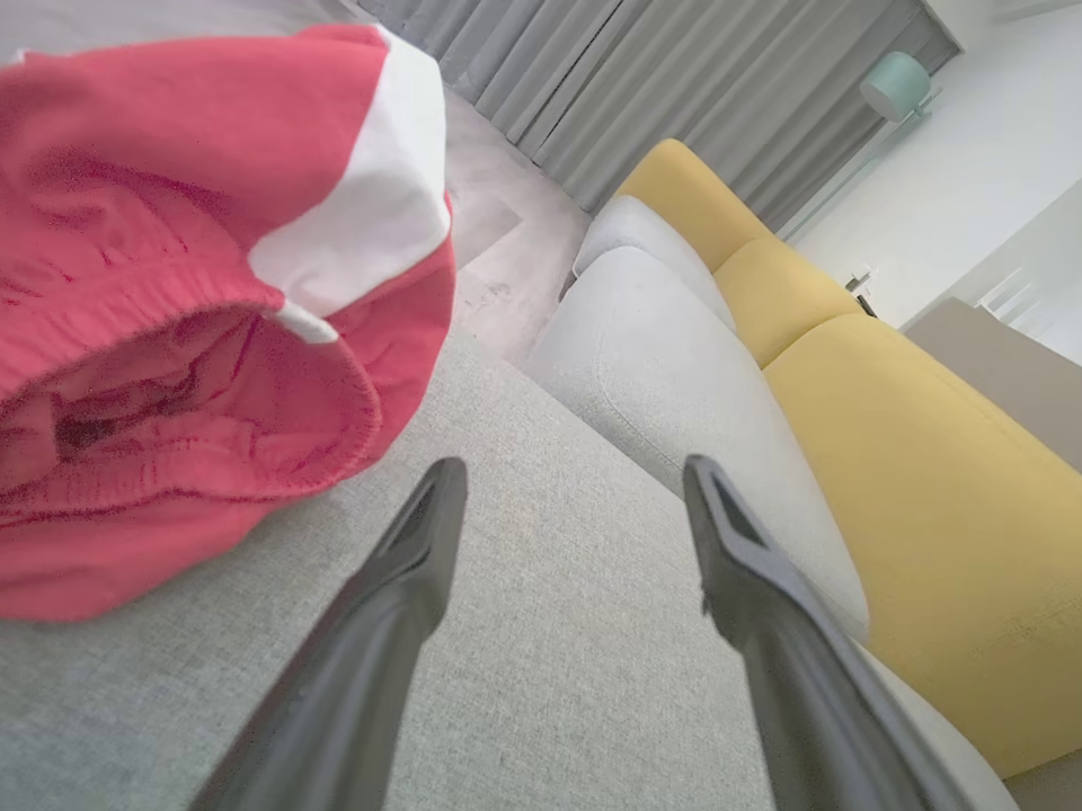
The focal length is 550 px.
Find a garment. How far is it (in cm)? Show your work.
Pixel: (152, 268)
Endpoints: (152, 44), (152, 587)
Apparent size = 587 - 44 = 543 px
Physical size ≈ 13.0 cm
Depth = focal length * physical size / apparent size = 550 * 13.0 / 543 = 13.2 cm
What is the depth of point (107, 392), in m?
0.142
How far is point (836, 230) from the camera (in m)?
2.776
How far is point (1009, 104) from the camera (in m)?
2.185
